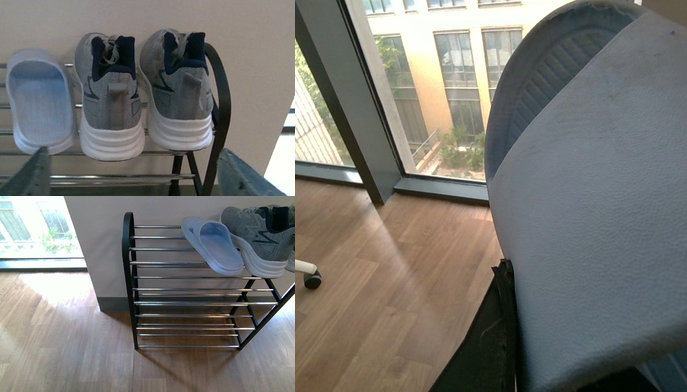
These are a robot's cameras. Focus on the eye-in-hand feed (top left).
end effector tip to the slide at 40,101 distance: 40.0 centimeters
